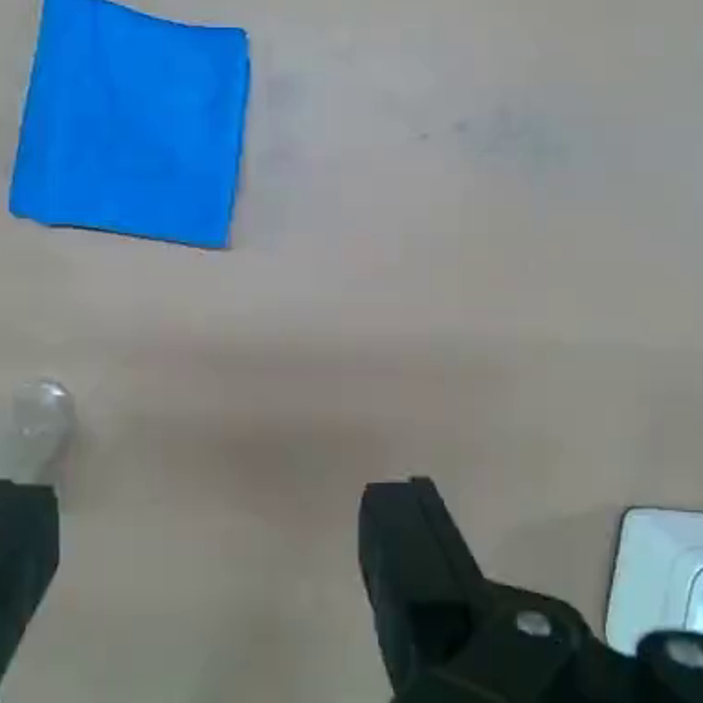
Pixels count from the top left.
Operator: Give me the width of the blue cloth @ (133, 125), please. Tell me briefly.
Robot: Around 18cm across.
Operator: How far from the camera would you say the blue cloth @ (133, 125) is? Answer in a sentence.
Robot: It's about 59cm away.
